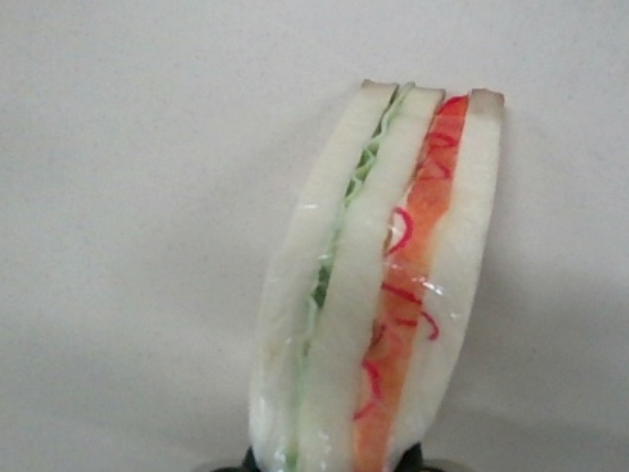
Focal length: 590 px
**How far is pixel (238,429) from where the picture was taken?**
About 22.1 centimeters from the camera.

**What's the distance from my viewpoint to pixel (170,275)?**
Around 21.7 centimeters.

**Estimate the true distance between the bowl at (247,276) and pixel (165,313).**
I can't see the bowl here.

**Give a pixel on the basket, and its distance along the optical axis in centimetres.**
The camera can't see the basket from here.

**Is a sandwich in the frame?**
Yes.

